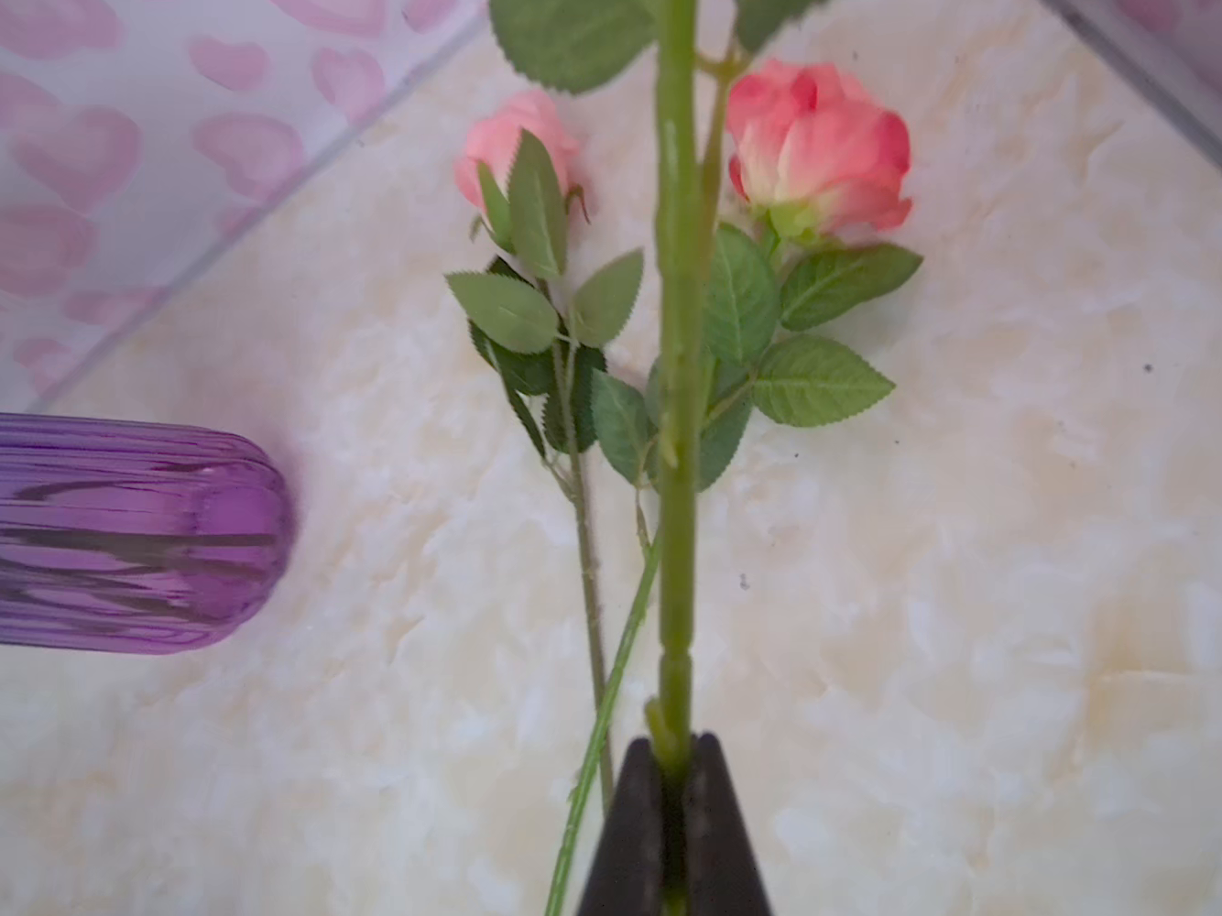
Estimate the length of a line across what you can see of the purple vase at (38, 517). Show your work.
Physical size ~ 8.8 cm
Opposite edges: (29, 644), (46, 416)
Apparent size = sqrt((46 - 29)**2 + (644 - 416)**2) = 229 px
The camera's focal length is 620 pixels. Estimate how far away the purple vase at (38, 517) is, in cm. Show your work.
Distance from the camera = focal length * physical size / apparent size = 620 * 8.8 / 229 = 23.8 cm
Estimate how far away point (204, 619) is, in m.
0.293
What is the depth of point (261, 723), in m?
0.307
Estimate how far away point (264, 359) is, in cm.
36.5
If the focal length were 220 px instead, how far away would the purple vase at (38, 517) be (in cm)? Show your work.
Distance from the camera = focal length * physical size / apparent size = 220 * 8.8 / 229 = 8.5 cm
